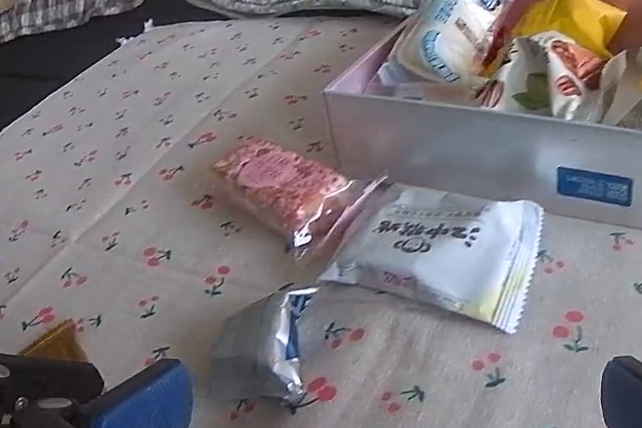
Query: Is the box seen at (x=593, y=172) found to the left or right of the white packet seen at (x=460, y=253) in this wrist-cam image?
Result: right
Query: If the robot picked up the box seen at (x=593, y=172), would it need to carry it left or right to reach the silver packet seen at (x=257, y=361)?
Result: left
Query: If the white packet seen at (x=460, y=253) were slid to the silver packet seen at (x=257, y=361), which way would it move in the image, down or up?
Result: down
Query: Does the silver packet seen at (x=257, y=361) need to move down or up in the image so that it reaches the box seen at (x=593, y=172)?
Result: up
